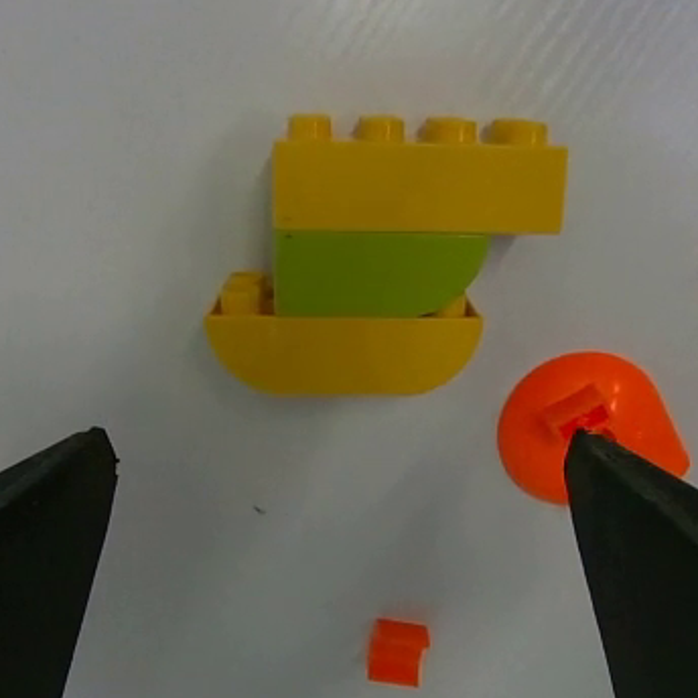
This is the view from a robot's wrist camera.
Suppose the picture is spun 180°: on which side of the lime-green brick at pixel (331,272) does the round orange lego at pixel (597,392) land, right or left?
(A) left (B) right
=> A
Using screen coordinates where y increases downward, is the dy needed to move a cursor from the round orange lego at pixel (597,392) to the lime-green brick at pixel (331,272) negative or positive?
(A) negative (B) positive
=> A
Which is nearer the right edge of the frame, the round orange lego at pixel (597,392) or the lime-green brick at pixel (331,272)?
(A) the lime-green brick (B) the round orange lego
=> B
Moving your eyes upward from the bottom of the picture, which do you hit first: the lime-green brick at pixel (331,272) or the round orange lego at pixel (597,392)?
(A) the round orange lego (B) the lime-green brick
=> A
